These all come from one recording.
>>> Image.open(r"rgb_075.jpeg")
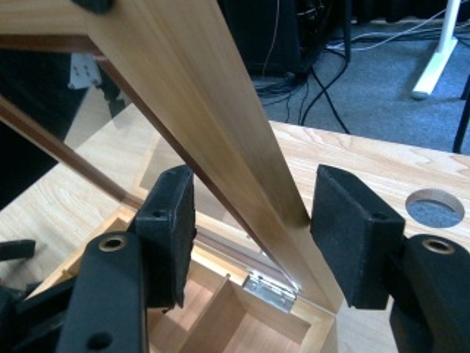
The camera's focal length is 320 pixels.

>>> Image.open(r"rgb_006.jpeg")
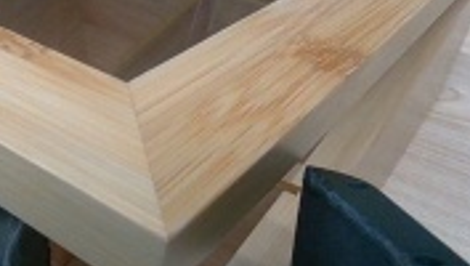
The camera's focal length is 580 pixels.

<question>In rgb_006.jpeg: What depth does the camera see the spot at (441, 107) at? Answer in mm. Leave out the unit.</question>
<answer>293</answer>
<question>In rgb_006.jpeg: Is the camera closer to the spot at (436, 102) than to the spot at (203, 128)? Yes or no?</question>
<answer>no</answer>
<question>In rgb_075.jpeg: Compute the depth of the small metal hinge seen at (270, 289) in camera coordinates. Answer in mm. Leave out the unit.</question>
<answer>229</answer>
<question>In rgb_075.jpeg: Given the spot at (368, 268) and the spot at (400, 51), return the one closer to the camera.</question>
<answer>spot at (368, 268)</answer>
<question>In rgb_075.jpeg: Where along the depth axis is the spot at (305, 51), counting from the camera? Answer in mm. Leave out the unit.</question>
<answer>1560</answer>
